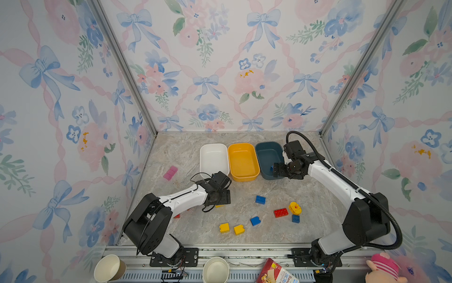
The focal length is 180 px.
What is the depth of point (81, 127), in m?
0.628
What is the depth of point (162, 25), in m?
0.778
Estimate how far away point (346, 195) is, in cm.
48.0
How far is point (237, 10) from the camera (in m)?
0.746
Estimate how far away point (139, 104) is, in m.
1.046
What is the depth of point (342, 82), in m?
0.986
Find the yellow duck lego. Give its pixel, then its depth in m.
(294, 207), 0.872 m
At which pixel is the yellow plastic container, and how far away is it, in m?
(244, 167), 1.038 m
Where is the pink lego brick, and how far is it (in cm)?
(173, 170), 102.1 cm
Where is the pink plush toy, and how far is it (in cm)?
(382, 268), 67.9 cm
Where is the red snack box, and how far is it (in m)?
(272, 272), 0.692 m
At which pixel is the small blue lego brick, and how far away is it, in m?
(296, 218), 0.846 m
